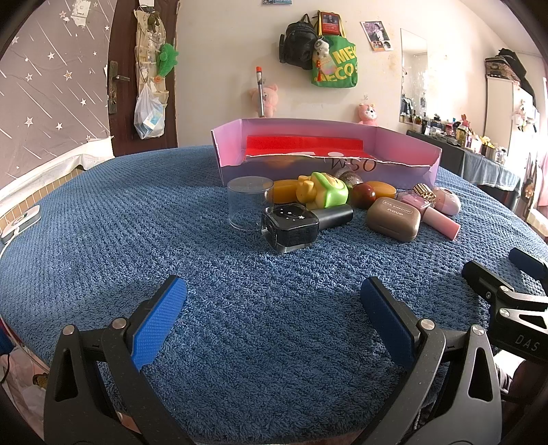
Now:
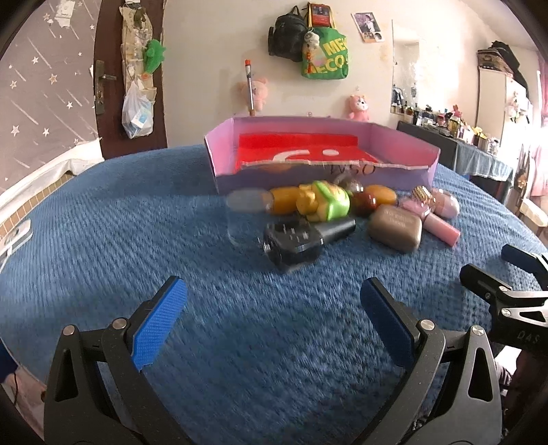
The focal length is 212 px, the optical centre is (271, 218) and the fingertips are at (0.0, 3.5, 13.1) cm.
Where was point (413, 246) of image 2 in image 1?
[411, 236]
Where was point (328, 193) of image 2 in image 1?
[326, 183]
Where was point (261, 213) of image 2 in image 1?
[261, 200]
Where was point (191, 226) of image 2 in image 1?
[194, 212]
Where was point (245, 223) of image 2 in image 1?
[246, 211]
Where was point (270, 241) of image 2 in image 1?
[268, 222]
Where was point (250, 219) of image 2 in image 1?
[251, 207]
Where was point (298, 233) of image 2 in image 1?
[294, 215]
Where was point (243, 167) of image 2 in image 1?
[247, 159]
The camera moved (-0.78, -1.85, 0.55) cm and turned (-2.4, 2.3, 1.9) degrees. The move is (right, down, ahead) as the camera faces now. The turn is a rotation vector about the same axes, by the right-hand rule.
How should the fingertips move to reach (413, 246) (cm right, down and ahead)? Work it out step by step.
Same point in image 1: (411, 236)
Lens distortion: too large to triangulate
Estimated depth ≈ 13.8 cm
Right of the camera ≈ 11.1 cm
Down from the camera ≈ 2.2 cm
Offset = (right, down, depth) − fingertips = (11.1, 2.2, 13.8) − (0.0, 3.5, 13.1) = (11.1, -1.3, 0.7) cm
If I closed now, would that point be between the fingertips? no
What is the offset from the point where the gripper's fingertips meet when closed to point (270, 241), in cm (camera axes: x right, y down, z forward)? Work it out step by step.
Same point in image 1: (268, 222)
Lens distortion: small
With the camera's turn undone = (268, 222) rotated by (2.4, -2.3, -1.9) degrees = (259, 213)
Disparity in y = 213 − 241 = -28 px
Pixels from centre = 213 − 218 = -5 px
Depth = (focal length × move down − pixels from centre × move ahead) / disparity = (212 × (-1.85) − (-5) × 0.55) / (-28) = (-392.2 − (-2.75)) / (-28) = -389.45 / (-28) = 13.9 cm
Right of the camera = (x − centre x) × depth / focal length = (270 − 271) × 13.9 / 212 = -0.1 cm
Down from the camera = (y − centre y) × depth / focal length = (241 − 218) × 13.9 / 212 = 1.5 cm
Offset = (right, down, depth) − fingertips = (-0.1, 1.5, 13.9) − (0.0, 3.5, 13.1) = (-0.1, -2.0, 0.8) cm
If I closed now, would that point be between the fingertips? maybe
